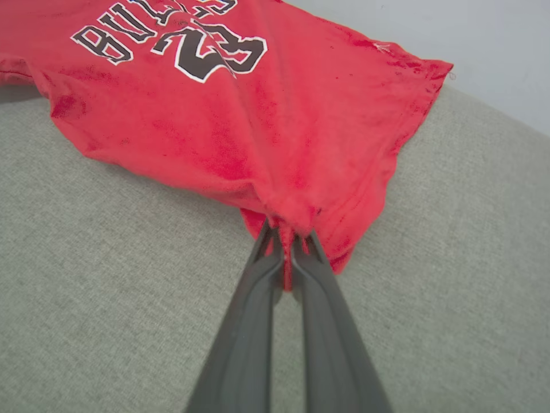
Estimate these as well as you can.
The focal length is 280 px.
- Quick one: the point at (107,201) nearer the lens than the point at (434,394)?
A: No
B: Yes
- A
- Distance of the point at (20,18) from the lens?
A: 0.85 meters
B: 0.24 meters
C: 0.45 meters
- B
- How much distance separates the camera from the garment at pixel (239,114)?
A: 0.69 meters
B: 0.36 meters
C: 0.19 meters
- C
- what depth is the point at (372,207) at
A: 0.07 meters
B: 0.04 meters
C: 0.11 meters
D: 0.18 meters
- D
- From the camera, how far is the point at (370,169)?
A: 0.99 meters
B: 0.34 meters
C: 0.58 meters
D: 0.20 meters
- D
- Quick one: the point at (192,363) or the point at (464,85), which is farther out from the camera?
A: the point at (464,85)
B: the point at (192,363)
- A
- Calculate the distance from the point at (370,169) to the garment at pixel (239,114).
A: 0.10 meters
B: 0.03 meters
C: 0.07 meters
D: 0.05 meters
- A
